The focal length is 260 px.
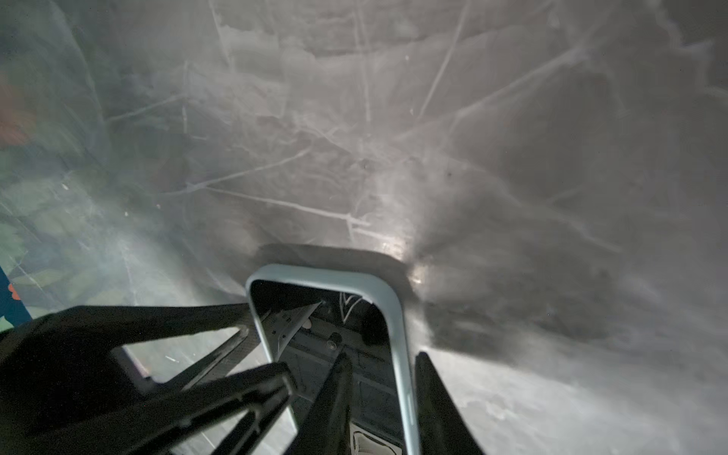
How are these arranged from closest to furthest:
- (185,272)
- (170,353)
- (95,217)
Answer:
(185,272) → (95,217) → (170,353)

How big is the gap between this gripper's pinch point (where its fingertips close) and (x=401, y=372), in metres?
0.013

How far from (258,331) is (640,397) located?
14.8cm

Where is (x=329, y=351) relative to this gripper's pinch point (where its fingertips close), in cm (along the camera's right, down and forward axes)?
(-2.1, 0.5, 2.1)

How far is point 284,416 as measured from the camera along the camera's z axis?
0.073 metres

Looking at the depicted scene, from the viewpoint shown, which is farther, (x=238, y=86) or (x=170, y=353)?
(x=170, y=353)

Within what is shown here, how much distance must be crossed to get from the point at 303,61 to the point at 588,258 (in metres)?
0.103

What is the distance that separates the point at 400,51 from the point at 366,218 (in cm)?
5.0

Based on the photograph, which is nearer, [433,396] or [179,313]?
[433,396]

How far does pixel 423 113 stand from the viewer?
7.5 centimetres

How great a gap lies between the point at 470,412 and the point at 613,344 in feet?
0.198

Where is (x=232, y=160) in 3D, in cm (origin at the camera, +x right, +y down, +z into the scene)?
(-6.4, -2.5, 11.0)

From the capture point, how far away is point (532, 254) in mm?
77

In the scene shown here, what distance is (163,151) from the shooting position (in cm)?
12.6

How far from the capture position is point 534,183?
0.070 metres

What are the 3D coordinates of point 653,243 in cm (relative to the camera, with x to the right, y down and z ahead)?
(7.0, 0.5, 6.5)

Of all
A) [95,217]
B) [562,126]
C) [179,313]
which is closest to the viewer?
[562,126]

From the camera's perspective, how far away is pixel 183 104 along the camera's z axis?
0.362 ft

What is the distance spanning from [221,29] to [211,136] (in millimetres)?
39

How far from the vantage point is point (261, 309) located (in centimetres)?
12.3

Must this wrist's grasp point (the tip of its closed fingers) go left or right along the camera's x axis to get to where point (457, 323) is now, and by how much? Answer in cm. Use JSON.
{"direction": "right", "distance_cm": 3.0}

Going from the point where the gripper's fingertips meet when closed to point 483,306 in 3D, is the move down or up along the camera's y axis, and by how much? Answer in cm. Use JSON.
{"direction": "up", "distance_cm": 2.3}

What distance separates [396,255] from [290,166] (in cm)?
5.2

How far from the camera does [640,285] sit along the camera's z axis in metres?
0.069

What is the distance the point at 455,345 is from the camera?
3.88 inches

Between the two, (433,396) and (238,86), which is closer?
(433,396)

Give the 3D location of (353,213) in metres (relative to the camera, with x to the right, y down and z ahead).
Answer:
(-0.010, -0.003, 0.096)
